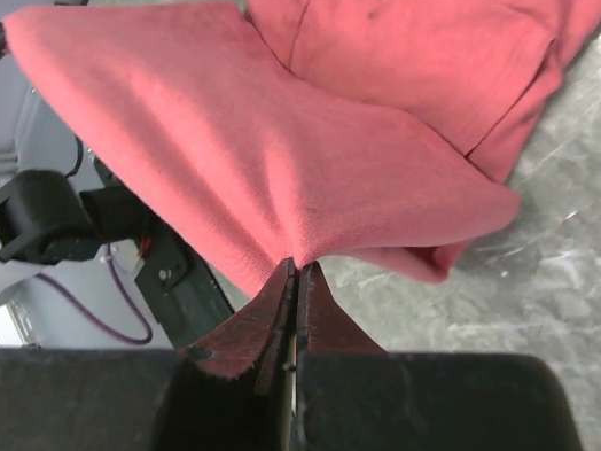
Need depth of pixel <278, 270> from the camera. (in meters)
0.128

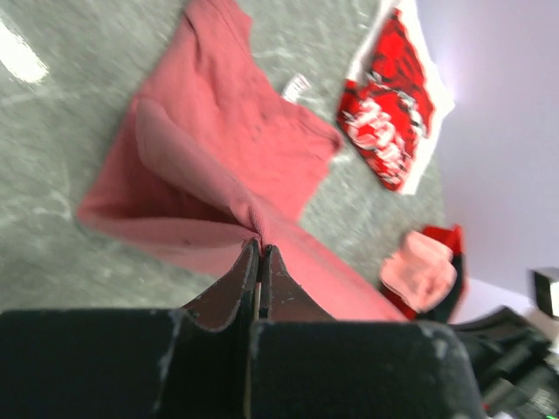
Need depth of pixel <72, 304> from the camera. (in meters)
0.291

